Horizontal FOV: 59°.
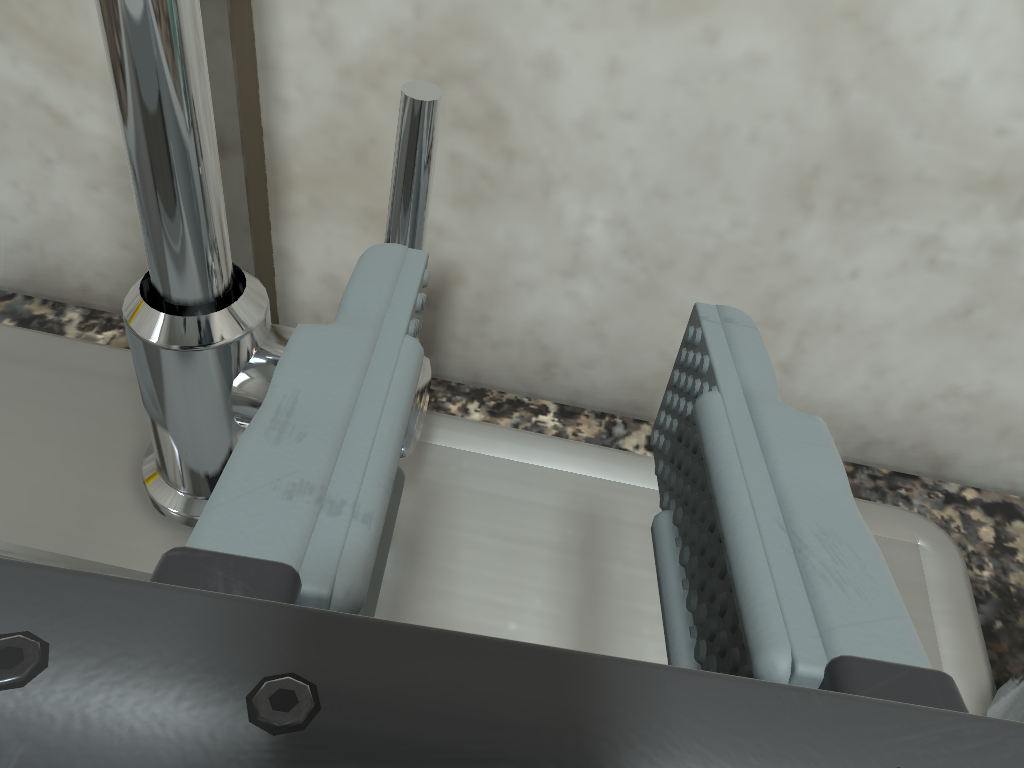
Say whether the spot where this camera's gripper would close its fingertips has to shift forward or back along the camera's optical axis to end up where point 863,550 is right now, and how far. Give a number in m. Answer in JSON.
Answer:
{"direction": "back", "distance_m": 0.054}

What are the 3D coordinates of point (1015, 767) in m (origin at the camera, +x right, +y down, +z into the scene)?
(0.037, 0.028, 0.066)

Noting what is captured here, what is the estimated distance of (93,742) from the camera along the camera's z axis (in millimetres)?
55

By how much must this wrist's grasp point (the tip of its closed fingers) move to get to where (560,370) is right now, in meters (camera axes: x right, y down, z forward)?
(0.014, 0.001, 0.206)

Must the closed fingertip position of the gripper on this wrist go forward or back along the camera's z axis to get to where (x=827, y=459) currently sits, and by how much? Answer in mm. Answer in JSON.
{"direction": "back", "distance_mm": 40}

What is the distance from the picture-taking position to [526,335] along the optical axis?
35.1cm

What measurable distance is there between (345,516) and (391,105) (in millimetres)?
232

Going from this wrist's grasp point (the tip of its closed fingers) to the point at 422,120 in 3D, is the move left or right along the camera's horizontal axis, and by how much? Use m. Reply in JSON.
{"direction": "left", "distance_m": 0.027}

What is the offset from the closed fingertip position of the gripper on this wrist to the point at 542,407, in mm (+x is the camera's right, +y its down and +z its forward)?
(7, 16, 213)

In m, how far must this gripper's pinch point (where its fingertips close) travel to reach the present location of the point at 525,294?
0.186

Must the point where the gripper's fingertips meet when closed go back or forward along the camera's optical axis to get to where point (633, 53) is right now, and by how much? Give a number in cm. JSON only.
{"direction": "forward", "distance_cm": 11.8}

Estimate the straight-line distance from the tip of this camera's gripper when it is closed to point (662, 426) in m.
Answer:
0.024

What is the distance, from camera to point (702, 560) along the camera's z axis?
119 mm

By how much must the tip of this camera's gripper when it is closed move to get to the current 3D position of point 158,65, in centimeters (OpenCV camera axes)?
(-8.8, -6.8, 5.6)

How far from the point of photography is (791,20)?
25.7 cm

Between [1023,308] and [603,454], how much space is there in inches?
6.02

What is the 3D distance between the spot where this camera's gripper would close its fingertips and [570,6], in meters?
0.153

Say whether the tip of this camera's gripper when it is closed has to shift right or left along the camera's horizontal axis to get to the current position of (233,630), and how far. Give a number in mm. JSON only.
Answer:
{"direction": "left", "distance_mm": 25}

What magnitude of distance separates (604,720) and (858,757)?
1.9cm

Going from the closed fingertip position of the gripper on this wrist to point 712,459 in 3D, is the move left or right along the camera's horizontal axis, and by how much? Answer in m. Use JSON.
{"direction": "right", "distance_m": 0.019}
